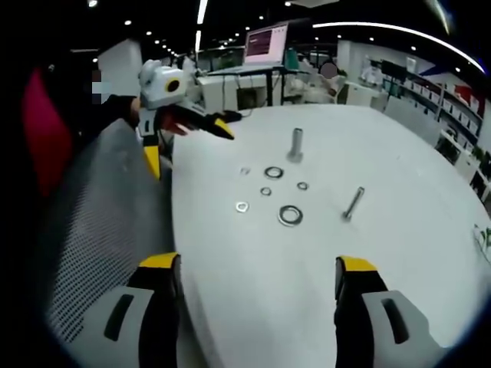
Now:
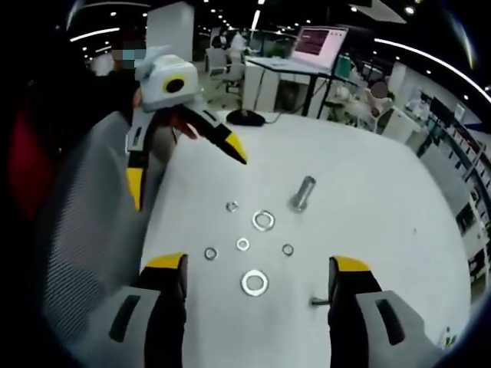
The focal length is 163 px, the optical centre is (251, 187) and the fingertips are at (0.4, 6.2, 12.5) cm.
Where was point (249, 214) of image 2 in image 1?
[260, 171]
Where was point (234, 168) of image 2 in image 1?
[231, 148]
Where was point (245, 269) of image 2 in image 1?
[276, 207]
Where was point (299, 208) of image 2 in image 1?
[298, 157]
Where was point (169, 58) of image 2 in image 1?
[164, 67]
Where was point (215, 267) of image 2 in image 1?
[249, 213]
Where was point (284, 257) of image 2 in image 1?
[302, 190]
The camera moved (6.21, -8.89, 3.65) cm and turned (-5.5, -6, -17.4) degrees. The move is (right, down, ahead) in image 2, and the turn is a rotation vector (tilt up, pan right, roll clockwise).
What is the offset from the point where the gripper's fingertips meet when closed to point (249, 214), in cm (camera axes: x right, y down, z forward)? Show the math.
Same point in image 1: (260, 171)
Lens distortion: small
Without the rotation = (260, 171) rotated by (5.5, 6, 17.4) degrees = (284, 161)
Shift in y = 161 - 214 = -53 px
Pixels from centre = 161 - 187 = -26 px
Depth = (focal length * move down - pixels from centre * move ahead) / shift = (163 * (-8.89) - (-26) * 3.65) / (-53) = (-1449.07 - (-94.9)) / (-53) = -1354.17 / (-53) = 25.6 cm
Right of the camera = (x - centre x) * depth / focal length = (249 - 251) * 25.6 / 163 = -0.3 cm
Down from the camera = (y - centre y) * depth / focal length = (214 - 187) * 25.6 / 163 = 4.2 cm
From the fingertips = (right, down, depth) - fingertips = (-0.3, 4.2, 25.6) - (0.4, 6.2, 12.5) = (-0.7, -2.0, 13.1) cm
If I closed now, would that point be between the fingertips? no
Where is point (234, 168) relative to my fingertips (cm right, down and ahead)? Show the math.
Same point in image 1: (231, 148)
Lens distortion: small
Without the rotation = (231, 148) rotated by (5.5, 6, 17.4) degrees = (263, 130)
Shift in y = 130 - 168 = -38 px
Pixels from centre = 130 - 187 = -57 px
Depth = (focal length * move down - pixels from centre * move ahead) / shift = (163 * (-8.89) - (-57) * 3.65) / (-38) = (-1449.07 - (-208.05)) / (-38) = -1241.02 / (-38) = 32.7 cm
Right of the camera = (x - centre x) * depth / focal length = (234 - 251) * 32.7 / 163 = -3.4 cm
Down from the camera = (y - centre y) * depth / focal length = (168 - 187) * 32.7 / 163 = -3.8 cm
From the fingertips = (right, down, depth) - fingertips = (-3.4, -3.8, 32.7) - (0.4, 6.2, 12.5) = (-3.8, -10.0, 20.2) cm
If I closed now, would that point be between the fingertips? no
